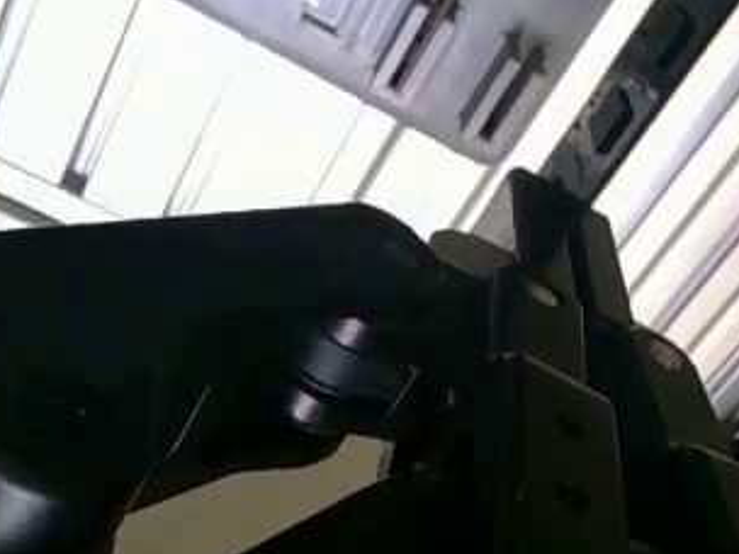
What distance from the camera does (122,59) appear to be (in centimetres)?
36.7

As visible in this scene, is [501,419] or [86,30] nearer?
[501,419]

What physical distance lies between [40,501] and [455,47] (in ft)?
0.957

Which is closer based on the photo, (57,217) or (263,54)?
(263,54)

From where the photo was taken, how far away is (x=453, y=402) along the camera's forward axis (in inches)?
4.29

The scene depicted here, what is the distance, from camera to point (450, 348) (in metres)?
0.110

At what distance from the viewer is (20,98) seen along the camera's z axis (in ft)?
1.244

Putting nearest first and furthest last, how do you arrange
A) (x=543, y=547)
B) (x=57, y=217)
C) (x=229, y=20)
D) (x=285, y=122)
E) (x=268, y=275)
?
(x=543, y=547), (x=268, y=275), (x=229, y=20), (x=285, y=122), (x=57, y=217)

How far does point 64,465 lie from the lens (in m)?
0.071

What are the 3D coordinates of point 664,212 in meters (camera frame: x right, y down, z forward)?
(0.118, -0.026, 0.373)

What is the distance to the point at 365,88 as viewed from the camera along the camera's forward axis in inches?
13.88

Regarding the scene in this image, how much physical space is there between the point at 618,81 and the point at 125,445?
0.348ft

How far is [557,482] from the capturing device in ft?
0.262

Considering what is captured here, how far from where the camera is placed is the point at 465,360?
11.1 centimetres

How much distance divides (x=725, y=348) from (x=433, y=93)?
17.2cm

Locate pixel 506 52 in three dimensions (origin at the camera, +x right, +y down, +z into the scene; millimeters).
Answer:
(47, -77, 326)

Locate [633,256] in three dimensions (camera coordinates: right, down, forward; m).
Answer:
(0.108, -0.008, 0.384)

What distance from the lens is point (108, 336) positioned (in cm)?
8.4

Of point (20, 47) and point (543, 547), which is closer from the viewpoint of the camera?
point (543, 547)

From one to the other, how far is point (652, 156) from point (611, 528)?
1.002ft

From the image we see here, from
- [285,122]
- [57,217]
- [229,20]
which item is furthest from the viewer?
[57,217]

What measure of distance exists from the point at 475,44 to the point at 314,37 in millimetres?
56

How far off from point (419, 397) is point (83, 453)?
4.5cm
